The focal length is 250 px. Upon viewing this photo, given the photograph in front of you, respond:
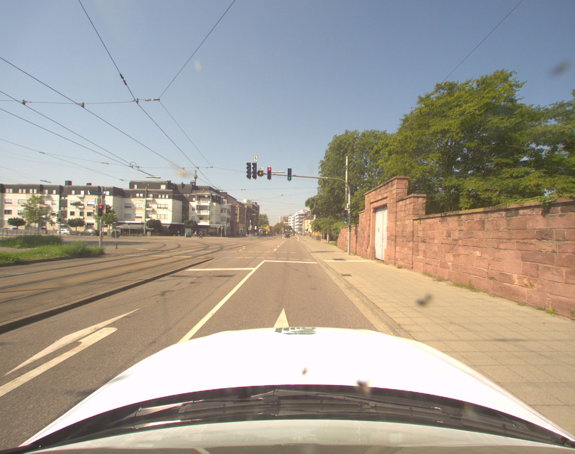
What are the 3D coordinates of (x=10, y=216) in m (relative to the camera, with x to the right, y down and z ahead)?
(-71.75, -2.60, 66.24)

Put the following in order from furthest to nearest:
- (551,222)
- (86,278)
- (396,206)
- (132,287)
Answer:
(396,206) → (86,278) → (132,287) → (551,222)

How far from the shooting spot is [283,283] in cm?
742

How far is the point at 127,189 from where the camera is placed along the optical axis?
69.4 metres

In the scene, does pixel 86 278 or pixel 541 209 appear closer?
pixel 541 209

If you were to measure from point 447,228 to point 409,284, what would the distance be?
2.10 metres

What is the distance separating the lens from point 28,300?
215 inches

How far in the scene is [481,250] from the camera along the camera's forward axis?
588 cm

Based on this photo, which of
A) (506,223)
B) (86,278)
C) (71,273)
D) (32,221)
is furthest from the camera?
(32,221)

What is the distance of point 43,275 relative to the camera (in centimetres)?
836

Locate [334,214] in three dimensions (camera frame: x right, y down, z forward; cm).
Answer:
(682, -171, 3637)

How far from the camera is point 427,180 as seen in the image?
57.3 ft

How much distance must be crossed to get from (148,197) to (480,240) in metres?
76.5

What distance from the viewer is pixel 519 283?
481 cm

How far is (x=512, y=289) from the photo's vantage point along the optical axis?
4971 mm

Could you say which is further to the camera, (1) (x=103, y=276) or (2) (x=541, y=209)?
(1) (x=103, y=276)

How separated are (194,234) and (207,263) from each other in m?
61.8

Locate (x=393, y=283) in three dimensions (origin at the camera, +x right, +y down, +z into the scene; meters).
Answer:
(2.94, 1.55, 6.85)

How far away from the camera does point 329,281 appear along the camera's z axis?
7.93 metres

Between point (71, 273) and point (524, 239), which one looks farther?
point (71, 273)

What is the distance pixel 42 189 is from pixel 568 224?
92.6 meters

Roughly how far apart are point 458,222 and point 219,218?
76277mm

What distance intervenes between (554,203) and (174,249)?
22.1 metres
